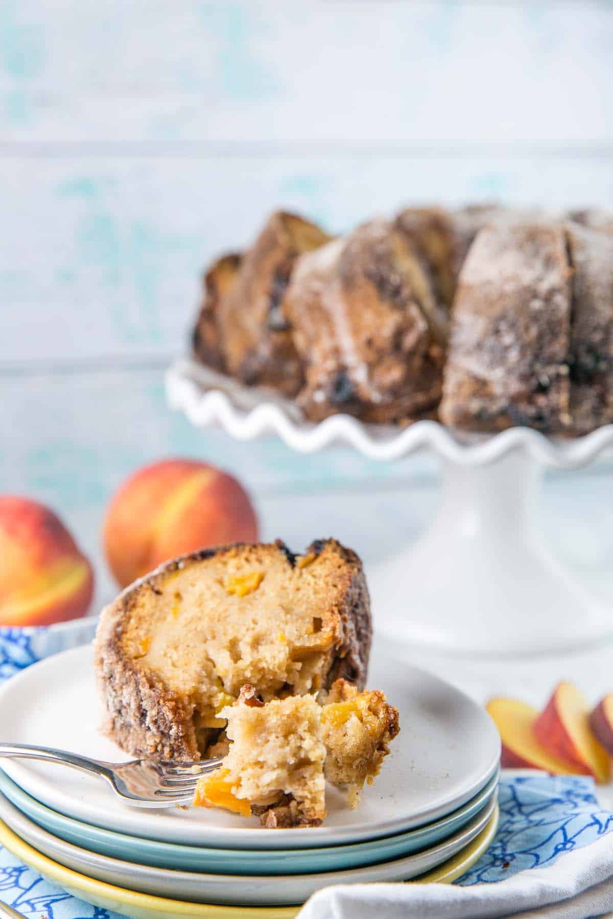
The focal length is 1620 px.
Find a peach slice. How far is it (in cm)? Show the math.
Location: (522, 737)
Edges: (493, 698), (554, 775)
Apparent span = sqrt((554 - 493)^2 + (775 - 698)^2) = 98 px
Actual span: about 4.0 cm
Depth = focal length * actual span / apparent span = 1620 * 4.0 / 98 = 66.1 cm
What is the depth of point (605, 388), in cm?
73.1
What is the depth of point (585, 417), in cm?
73.2
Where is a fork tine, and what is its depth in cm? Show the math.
Location: (189, 767)
Edges: (162, 770), (219, 764)
Apparent span = sqrt((219 - 162)^2 + (770 - 764)^2) = 57 px
Actual span: about 1.9 cm
Depth = focal length * actual span / apparent span = 1620 * 1.9 / 57 = 54.0 cm
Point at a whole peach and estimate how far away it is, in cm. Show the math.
Location: (173, 514)
Edges: (104, 540), (243, 491)
Apparent span = sqrt((243 - 104)^2 + (540 - 491)^2) = 147 px
Actual span: about 7.6 cm
Depth = focal length * actual span / apparent span = 1620 * 7.6 / 147 = 83.8 cm
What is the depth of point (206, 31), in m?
1.035
